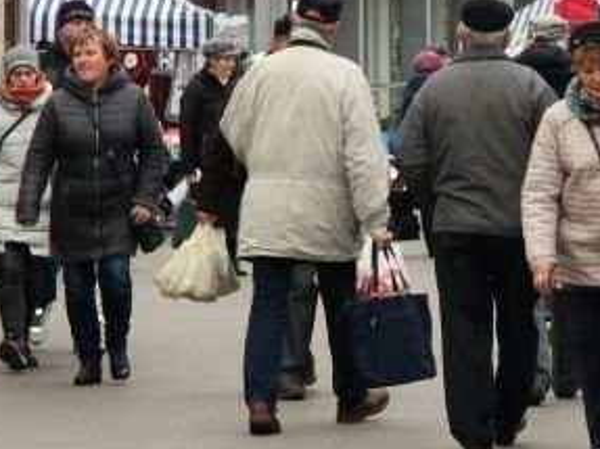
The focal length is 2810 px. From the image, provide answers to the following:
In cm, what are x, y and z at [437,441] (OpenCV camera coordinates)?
(58, 92, 1183)

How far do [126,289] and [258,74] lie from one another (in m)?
2.46

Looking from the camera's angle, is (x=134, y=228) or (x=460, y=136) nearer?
(x=460, y=136)

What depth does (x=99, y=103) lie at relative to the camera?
45.7ft

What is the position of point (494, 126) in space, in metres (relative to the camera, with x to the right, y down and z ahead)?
(0.78, -0.40, 11.29)

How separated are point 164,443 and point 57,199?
2.36 m

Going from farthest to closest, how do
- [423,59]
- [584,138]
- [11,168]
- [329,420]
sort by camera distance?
[423,59]
[11,168]
[329,420]
[584,138]

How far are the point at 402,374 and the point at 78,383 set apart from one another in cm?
277

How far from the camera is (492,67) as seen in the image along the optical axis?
11.4 metres

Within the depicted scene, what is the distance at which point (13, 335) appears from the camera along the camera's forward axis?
14.8m

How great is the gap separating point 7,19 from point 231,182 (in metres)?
15.1

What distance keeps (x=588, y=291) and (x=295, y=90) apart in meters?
1.75

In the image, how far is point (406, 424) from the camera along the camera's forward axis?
12.5m

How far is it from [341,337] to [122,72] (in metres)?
2.81

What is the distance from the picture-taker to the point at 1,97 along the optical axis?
15.0m

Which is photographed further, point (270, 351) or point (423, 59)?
point (423, 59)

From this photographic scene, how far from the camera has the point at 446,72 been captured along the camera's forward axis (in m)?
11.4

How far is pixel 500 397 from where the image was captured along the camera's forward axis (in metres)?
11.5

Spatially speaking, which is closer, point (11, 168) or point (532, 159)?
point (532, 159)

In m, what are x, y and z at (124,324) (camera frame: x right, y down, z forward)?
(-0.88, 0.50, 14.17)

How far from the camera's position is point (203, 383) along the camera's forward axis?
14221 millimetres

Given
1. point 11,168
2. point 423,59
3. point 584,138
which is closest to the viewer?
point 584,138

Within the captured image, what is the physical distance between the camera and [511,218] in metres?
11.2
